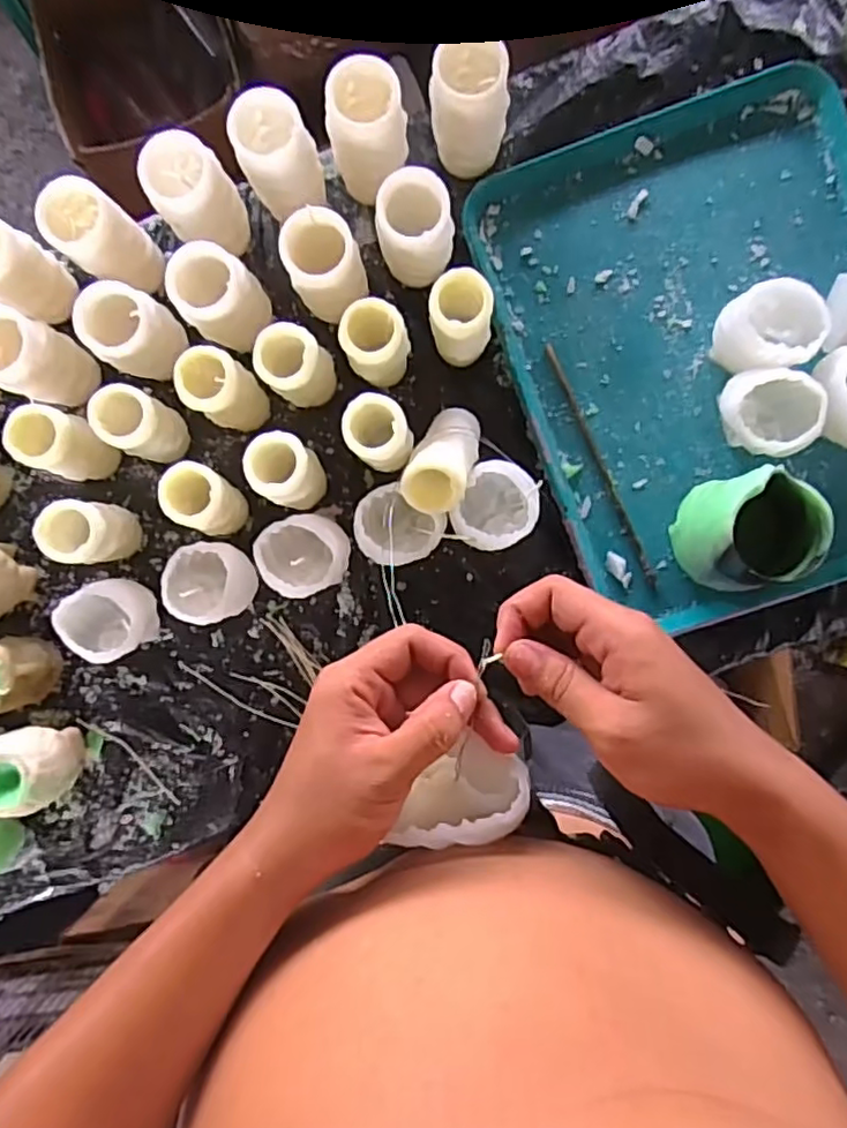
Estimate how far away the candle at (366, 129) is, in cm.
58.7
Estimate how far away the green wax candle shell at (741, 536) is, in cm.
55.7
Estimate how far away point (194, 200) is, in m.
0.575
